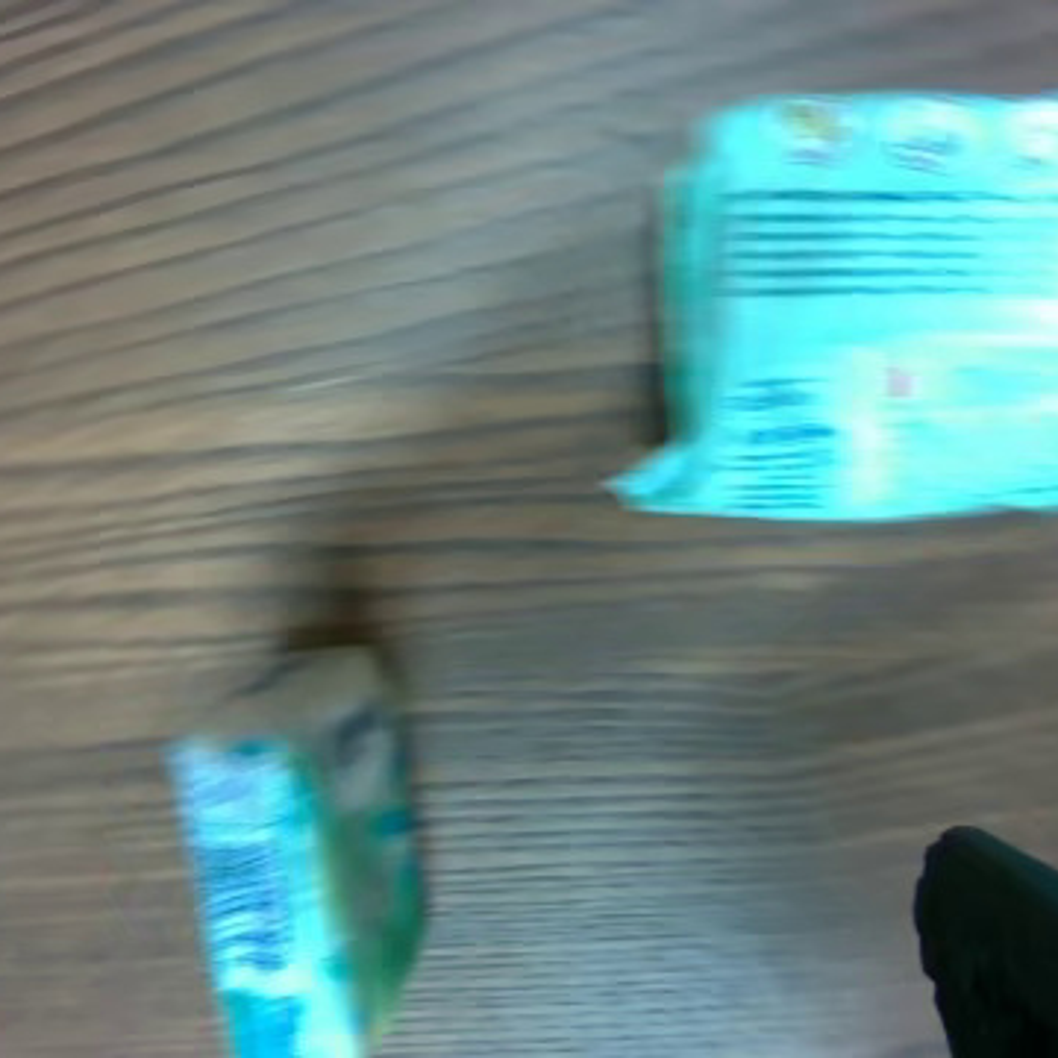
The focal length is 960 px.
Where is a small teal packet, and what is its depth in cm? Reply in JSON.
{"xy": [994, 289], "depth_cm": 16.4}
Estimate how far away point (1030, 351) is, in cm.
16.4
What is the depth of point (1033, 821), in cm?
20.3
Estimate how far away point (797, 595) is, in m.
0.20
